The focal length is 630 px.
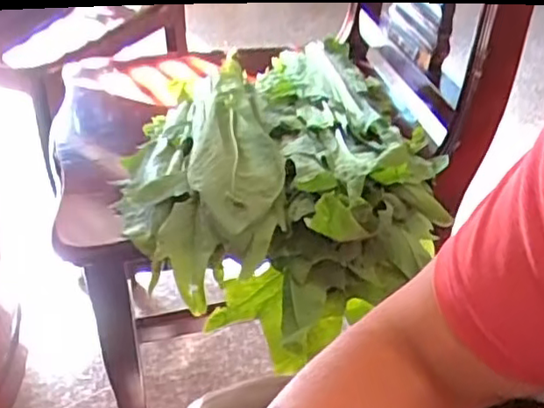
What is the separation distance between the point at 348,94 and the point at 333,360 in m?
0.375

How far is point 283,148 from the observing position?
0.603 metres

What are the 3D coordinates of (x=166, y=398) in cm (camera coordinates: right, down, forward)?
(-16.0, 29.7, 97.0)

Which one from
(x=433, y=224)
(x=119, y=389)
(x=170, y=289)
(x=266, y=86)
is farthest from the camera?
(x=170, y=289)

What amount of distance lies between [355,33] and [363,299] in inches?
16.46

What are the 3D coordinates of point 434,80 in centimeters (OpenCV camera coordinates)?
(17.9, -13.7, 69.9)

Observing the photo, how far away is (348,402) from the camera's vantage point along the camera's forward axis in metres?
0.322

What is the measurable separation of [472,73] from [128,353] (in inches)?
18.60

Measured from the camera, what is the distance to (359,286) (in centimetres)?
55.4

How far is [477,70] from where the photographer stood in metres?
0.589

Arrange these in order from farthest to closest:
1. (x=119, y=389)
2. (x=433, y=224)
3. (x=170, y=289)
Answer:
(x=170, y=289) > (x=119, y=389) > (x=433, y=224)

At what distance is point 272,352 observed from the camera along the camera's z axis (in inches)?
21.87

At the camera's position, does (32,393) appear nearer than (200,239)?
No

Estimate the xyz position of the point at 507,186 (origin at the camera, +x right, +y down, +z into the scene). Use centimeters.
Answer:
(11.1, -0.8, 29.6)

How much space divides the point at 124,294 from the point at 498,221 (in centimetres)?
43.5

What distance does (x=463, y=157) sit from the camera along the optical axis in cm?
63.4

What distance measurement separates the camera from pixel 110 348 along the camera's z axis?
0.707 m

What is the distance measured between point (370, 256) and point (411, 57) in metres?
0.271

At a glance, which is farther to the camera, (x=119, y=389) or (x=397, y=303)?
(x=119, y=389)

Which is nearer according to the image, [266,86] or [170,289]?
[266,86]

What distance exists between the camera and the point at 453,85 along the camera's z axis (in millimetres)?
688

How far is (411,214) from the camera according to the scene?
57.9 cm

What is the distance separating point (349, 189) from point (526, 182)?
23.9 centimetres
